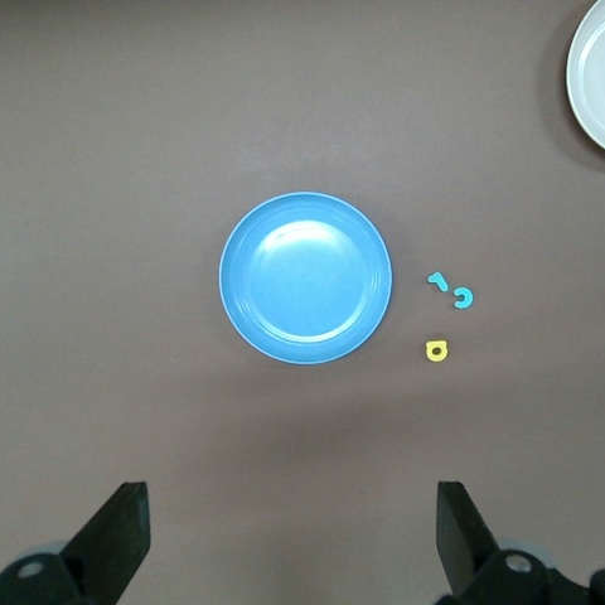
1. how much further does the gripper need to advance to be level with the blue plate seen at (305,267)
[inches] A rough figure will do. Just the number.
16
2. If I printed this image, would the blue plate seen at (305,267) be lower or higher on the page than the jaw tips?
higher
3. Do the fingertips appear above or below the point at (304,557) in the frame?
above
